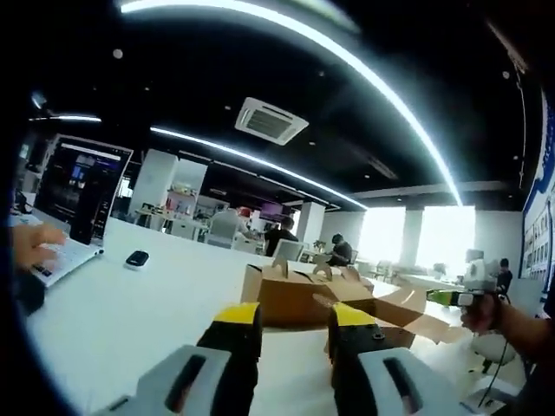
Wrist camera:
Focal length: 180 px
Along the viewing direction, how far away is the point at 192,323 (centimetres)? 20 centimetres
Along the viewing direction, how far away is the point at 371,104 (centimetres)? 181 centimetres
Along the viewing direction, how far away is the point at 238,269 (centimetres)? 64 centimetres
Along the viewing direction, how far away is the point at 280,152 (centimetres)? 357 centimetres
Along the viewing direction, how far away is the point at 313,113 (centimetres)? 226 centimetres
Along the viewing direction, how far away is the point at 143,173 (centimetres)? 342 centimetres
